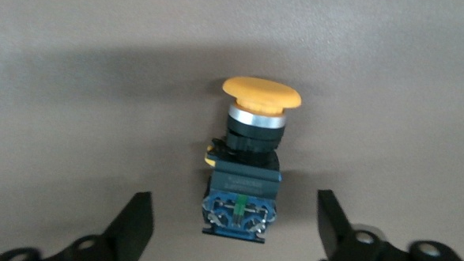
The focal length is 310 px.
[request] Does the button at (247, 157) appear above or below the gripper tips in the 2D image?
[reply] above
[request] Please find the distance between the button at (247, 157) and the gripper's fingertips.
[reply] 31mm
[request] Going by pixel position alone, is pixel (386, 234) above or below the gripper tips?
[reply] below
